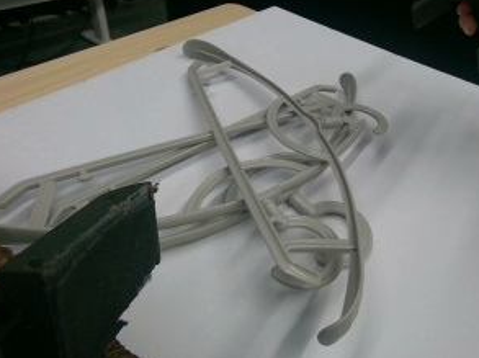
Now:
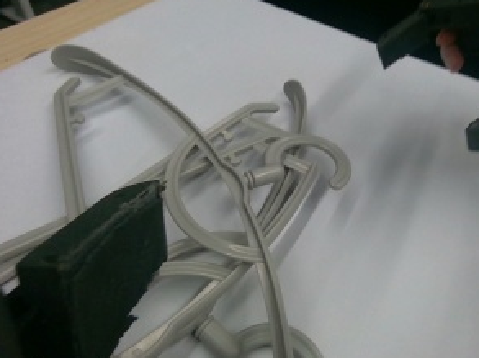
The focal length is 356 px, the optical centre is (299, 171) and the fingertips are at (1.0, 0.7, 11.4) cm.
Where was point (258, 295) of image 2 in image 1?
[330, 185]
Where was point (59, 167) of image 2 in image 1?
[195, 110]
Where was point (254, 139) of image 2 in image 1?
[321, 105]
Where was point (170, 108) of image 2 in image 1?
[266, 82]
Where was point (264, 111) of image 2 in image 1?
[326, 90]
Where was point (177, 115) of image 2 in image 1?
[271, 85]
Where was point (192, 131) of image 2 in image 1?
[281, 95]
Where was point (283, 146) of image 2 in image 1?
[342, 108]
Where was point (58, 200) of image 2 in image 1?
[198, 126]
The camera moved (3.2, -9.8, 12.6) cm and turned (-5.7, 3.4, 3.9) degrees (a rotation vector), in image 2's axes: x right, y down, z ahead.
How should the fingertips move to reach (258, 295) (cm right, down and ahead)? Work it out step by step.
Same point in image 1: (330, 185)
Lens distortion: small
Corrected for the turn = (330, 185) rotated by (5.7, -3.4, -3.9) degrees = (308, 148)
Disparity in y = 148 - 295 = -147 px
Pixels from centre = 148 - 171 = -23 px
Depth = (focal length * move down - pixels from centre * move ahead) / disparity = (356 * (-9.8) - (-23) * 12.6) / (-147) = (-3488.8 - (-289.8)) / (-147) = -3199 / (-147) = 21.8 cm
Right of the camera = (x - centre x) * depth / focal length = (258 - 299) * 21.8 / 356 = -2.5 cm
Down from the camera = (y - centre y) * depth / focal length = (295 - 171) * 21.8 / 356 = 7.6 cm
From the fingertips = (right, down, depth) - fingertips = (-2.5, 7.6, 21.8) - (1.0, 0.7, 11.4) = (-3.5, 6.9, 10.4) cm
If I closed now, would that point be between the fingertips? no
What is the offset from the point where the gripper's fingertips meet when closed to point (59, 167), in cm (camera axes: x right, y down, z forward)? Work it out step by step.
Same point in image 1: (195, 110)
Lens distortion: small
Corrected for the turn = (195, 110) rotated by (5.7, -3.4, -3.9) degrees = (164, 80)
Disparity in x = 164 - 59 = 105 px
Pixels from centre = 164 - 299 = -135 px
Depth = (focal length * move right - pixels from centre * move ahead) / disparity = (356 * 3.2 - (-135) * 12.6) / 105 = (1139.2 - (-1701)) / 105 = 2840.2 / 105 = 27.0 cm
Right of the camera ≈ -18.4 cm
Down from the camera ≈ -0.3 cm
From the fingertips = (right, down, depth) - fingertips = (-18.4, -0.3, 27.0) - (1.0, 0.7, 11.4) = (-19.4, -1.0, 15.6) cm
If I closed now, would that point be between the fingertips? no
